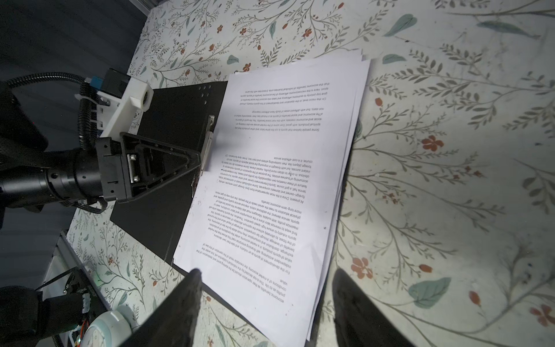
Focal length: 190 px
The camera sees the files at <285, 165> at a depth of 24.7 centimetres.
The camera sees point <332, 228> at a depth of 20.5 centimetres.
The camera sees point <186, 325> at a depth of 7.9 centimetres.
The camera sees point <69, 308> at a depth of 37.7 centimetres.
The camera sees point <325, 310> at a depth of 19.2 centimetres.
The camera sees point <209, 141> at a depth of 33.3 centimetres.
